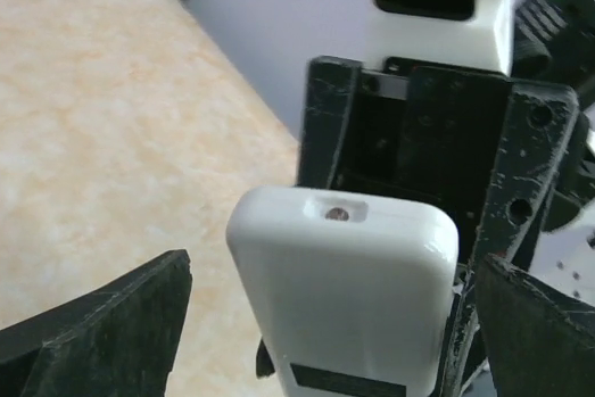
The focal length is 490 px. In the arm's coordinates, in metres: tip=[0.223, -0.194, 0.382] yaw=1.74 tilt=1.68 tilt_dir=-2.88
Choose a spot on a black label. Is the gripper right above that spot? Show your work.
Black label: at (317, 379)
Where the gripper would land: below the image
Offset right in the image: about 0.018 m
Offset up in the image: about -0.017 m (as if seen from straight overhead; perspective puts the point's pixel above the landing spot)
Image right, in the arm's axes = (cos(yaw), sin(yaw)) = (cos(1.74), sin(1.74)) = (-0.168, 0.986)
Image up, in the arm's axes = (-sin(yaw), cos(yaw)) = (-0.986, -0.168)
Move = offset right * image right + offset up * image up = 0.018 * (-0.168, 0.986) + (-0.017) * (-0.986, -0.168) = (0.014, 0.021) m
Goal = tip + move = (0.223, -0.194) + (0.014, 0.021) = (0.237, -0.173) m
Length of the move = sqrt(0.014^2 + 0.021^2) = 0.025 m
Lined up (within 0.02 m)? 0.025 >= 0.02, so no
